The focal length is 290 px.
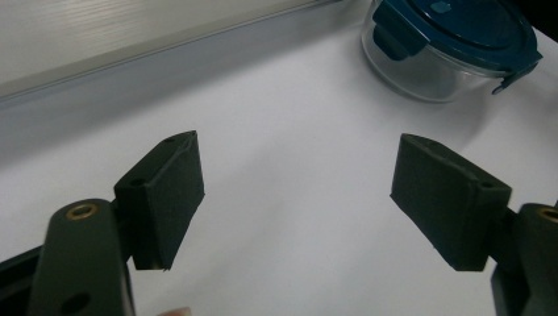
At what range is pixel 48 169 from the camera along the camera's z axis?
16.2cm

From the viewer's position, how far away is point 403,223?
207 millimetres

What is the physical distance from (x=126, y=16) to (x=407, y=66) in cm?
24.3

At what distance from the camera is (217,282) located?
15.6cm

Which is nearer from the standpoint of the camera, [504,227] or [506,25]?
[504,227]

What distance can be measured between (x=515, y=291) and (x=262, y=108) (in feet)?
0.616

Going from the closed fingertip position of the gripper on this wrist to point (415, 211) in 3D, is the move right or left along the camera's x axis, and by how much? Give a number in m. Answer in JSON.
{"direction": "right", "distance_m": 0.042}

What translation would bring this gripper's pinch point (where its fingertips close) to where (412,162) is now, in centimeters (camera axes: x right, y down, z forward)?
(4.2, 0.6, -0.9)

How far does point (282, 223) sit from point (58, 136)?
14.8cm

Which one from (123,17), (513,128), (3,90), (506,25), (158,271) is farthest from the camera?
(513,128)

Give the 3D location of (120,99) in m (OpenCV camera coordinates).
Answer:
(-0.110, -0.041, 0.197)

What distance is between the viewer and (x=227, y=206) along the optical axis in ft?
0.589

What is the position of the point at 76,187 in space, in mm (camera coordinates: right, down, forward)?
(-115, 17, 162)

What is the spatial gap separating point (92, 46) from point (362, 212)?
22.3cm

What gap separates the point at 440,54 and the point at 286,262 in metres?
0.197

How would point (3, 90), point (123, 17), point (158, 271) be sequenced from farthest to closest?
1. point (123, 17)
2. point (3, 90)
3. point (158, 271)

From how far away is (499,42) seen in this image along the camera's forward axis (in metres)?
0.229

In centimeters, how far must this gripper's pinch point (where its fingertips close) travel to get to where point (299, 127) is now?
12.2

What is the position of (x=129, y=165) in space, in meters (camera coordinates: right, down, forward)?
(-0.092, 0.004, 0.176)

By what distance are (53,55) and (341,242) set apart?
0.227 meters

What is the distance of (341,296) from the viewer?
170mm

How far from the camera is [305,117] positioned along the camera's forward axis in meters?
0.234

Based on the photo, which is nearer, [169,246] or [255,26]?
[169,246]

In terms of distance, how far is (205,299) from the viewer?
0.151m

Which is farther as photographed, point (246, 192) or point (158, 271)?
point (246, 192)

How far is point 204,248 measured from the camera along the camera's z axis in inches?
6.44

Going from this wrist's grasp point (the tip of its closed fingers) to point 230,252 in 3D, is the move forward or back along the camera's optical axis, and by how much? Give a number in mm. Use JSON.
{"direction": "forward", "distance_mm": 59}
